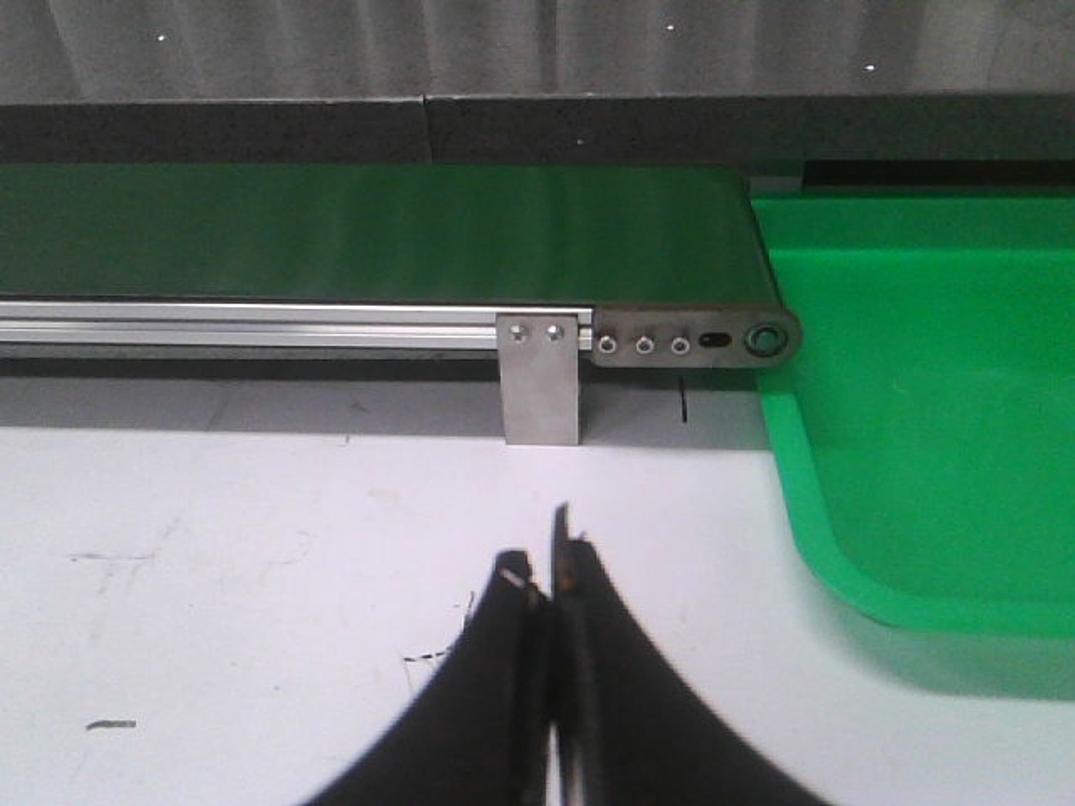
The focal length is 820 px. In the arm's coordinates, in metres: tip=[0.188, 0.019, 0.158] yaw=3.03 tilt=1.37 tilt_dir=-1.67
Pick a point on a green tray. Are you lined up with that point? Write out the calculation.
Green tray: pixel (933, 422)
Where the gripper would land if lowered vertically: below the picture
Offset right in the picture: about 0.166 m
Offset up in the picture: about 0.223 m
Picture right, in the arm's axes = (cos(yaw), sin(yaw)) = (cos(3.03), sin(3.03)) = (-0.994, 0.111)
Picture up, in the arm's axes = (-sin(yaw), cos(yaw)) = (-0.111, -0.994)
Move = offset right * picture right + offset up * picture up = 0.166 * (-0.994, 0.111) + 0.223 * (-0.111, -0.994) = (-0.190, -0.203) m
Target = tip + move = (0.188, 0.019) + (-0.190, -0.203) = (-0.002, -0.184) m
Length of the move = sqrt((-0.190)^2 + (-0.203)^2) = 0.278 m
Lined up (within 0.02 m)? 0.278 >= 0.02, so no
